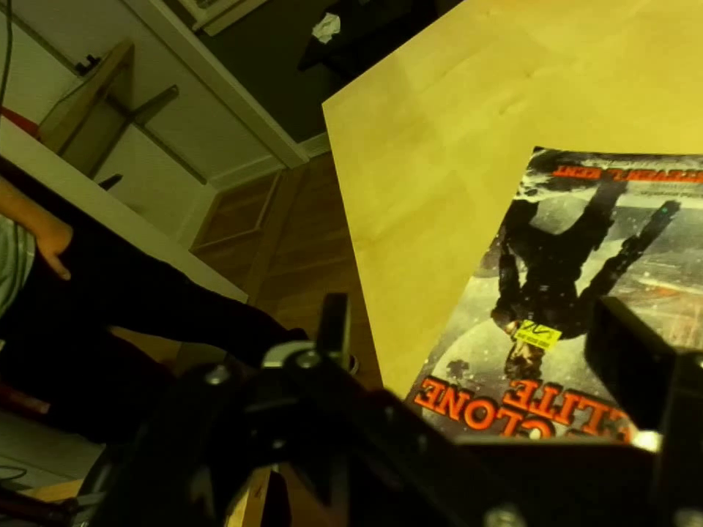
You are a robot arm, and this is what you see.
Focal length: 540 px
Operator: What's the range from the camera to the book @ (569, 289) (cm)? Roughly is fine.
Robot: 23 centimetres
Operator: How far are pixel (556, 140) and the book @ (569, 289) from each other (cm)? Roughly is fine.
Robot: 14 centimetres
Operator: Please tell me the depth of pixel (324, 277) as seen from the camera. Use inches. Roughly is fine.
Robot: 83 inches
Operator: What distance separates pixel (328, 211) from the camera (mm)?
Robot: 2373 millimetres
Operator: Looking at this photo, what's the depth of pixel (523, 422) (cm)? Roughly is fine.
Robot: 21 centimetres
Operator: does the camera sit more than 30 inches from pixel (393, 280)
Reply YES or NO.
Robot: NO
